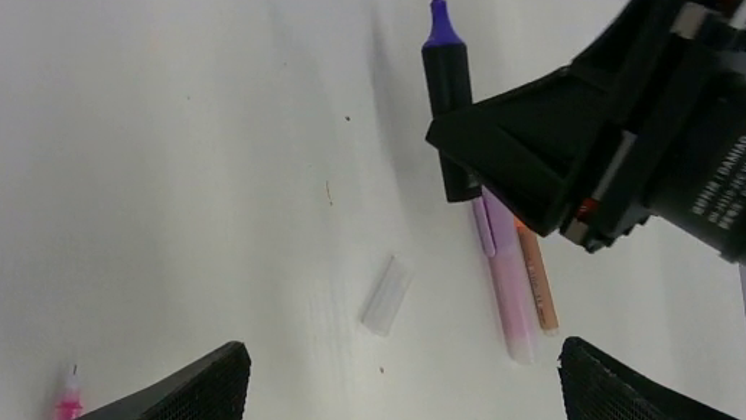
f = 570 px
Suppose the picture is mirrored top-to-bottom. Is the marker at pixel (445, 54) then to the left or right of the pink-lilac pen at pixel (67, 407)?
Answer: Right.
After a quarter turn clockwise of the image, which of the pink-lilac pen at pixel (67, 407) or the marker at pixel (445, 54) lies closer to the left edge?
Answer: The pink-lilac pen.
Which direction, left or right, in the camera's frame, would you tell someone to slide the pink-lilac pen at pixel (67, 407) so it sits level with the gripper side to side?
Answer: Right.
